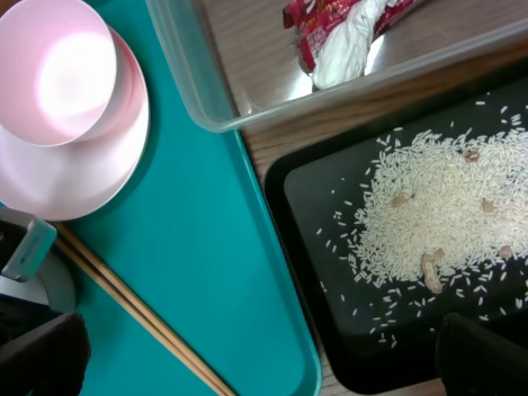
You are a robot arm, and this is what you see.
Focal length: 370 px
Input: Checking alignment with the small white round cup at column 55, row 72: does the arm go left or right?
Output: left
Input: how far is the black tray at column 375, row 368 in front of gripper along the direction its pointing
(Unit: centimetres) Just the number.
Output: 13.7
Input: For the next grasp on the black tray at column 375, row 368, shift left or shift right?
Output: right
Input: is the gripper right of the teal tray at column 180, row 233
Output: Yes.
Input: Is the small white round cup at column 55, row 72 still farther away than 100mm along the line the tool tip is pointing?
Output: Yes.
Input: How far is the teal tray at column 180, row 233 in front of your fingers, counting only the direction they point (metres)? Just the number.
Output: 0.210
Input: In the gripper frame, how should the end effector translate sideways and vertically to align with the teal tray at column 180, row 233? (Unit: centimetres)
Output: left: 7.3, down: 9.2
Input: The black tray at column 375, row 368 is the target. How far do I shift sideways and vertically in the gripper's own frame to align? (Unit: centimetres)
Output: right: 9.0, down: 17.3
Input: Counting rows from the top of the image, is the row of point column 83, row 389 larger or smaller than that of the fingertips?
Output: Larger.
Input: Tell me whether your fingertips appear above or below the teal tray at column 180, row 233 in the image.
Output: Below.
